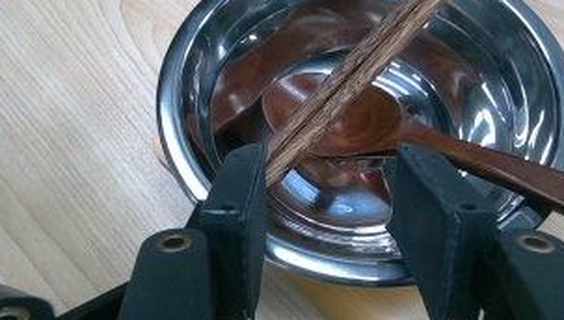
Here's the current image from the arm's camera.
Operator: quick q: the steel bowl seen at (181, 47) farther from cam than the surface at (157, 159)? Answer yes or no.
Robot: no
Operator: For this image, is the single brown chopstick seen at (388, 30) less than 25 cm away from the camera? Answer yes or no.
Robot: yes
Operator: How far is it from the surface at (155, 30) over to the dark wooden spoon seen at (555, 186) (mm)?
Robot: about 194 mm
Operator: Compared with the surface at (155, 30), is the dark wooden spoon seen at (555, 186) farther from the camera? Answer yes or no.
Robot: no
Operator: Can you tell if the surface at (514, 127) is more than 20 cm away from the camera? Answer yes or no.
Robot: no
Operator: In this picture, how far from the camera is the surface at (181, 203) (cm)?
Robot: about 17.0 cm
